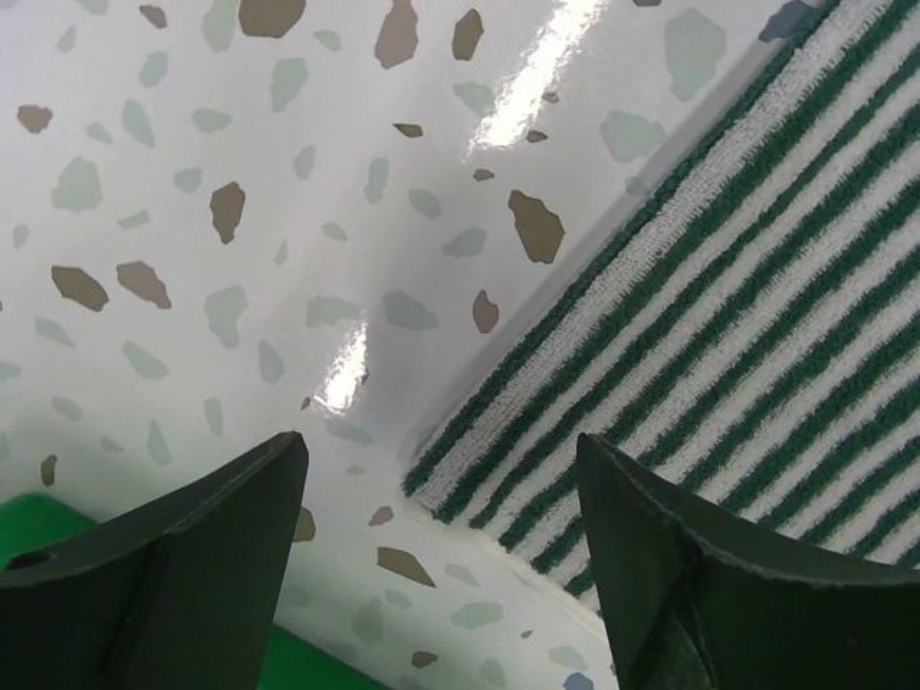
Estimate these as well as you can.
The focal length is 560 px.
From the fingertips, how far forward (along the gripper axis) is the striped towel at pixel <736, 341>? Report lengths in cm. About 4.5 cm along the axis.
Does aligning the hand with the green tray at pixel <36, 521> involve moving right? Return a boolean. false
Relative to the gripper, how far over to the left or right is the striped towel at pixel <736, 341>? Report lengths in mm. Maybe 98 mm to the right.
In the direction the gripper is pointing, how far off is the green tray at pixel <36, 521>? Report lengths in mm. I'd say 9 mm.
